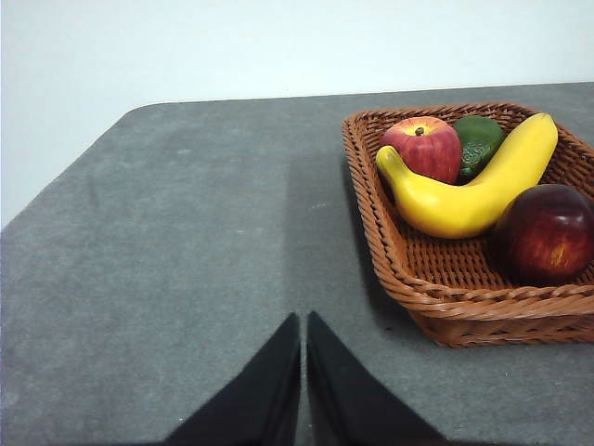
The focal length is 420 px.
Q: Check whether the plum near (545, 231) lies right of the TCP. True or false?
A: true
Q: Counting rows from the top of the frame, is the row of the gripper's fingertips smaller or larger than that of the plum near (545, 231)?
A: larger
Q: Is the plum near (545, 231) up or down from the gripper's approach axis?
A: down
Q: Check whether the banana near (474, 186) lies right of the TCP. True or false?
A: true
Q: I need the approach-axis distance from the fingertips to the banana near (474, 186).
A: 0.201 m
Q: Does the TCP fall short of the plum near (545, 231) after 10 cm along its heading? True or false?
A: true
